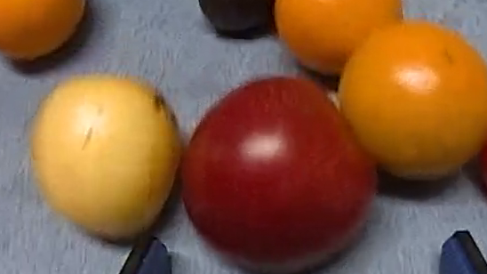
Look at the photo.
The big red fruit at [278, 174] is not as close as the pale yellow fruit at [105, 154] to which side edge of the photo, right or left?

Left.

If the pale yellow fruit at [105, 154] must end up exactly halfway across the photo, which way does it travel, left or right?

Right.

